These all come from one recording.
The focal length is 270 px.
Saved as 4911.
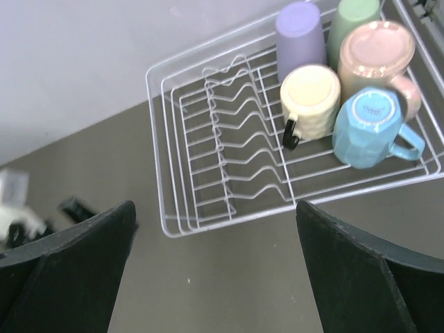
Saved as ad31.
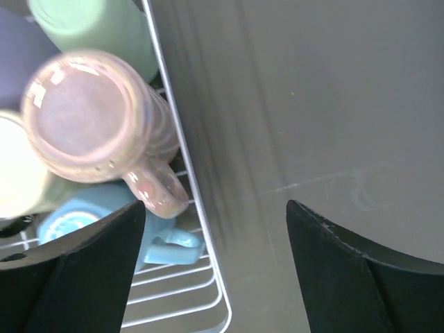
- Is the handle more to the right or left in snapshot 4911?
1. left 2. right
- 2
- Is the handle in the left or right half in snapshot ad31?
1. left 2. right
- 1
